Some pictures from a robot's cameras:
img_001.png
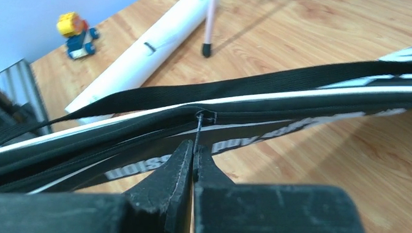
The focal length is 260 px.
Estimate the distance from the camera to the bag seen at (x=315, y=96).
The bag seen at (x=315, y=96) sits about 139 mm away.
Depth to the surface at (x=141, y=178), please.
I'd say 390 mm.
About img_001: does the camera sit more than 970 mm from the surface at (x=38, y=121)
No.
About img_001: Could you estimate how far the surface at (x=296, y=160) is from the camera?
I'd say 351 mm.
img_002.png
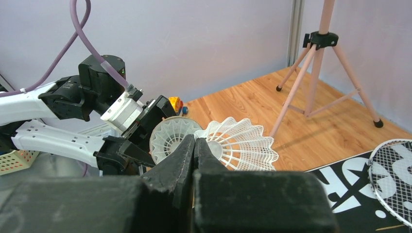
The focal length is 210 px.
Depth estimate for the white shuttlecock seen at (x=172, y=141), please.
236 mm or so.
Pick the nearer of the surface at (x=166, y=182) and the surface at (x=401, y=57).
It looks like the surface at (x=166, y=182) is nearer.
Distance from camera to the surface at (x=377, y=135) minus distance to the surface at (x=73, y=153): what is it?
It's 81 mm farther away.
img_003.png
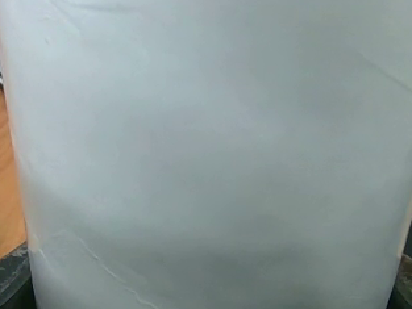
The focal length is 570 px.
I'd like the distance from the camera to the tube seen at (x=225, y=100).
Approximately 61 mm.
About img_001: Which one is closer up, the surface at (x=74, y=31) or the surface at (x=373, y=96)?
The surface at (x=373, y=96).
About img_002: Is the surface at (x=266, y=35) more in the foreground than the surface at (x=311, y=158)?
No.
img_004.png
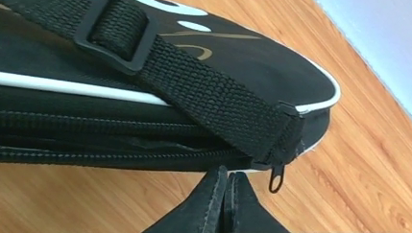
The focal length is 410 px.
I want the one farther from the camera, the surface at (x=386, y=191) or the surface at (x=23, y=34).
Looks like the surface at (x=386, y=191).
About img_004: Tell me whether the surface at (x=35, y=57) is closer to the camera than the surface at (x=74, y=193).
Yes.
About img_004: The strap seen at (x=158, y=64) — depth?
Approximately 121 mm.
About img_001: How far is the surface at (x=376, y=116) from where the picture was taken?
It's about 365 mm away.
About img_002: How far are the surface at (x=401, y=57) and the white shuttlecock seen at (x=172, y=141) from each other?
I'd say 651 mm.
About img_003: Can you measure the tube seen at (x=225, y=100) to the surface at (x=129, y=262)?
Roughly 26 mm.
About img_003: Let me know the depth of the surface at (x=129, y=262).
It's 74 mm away.
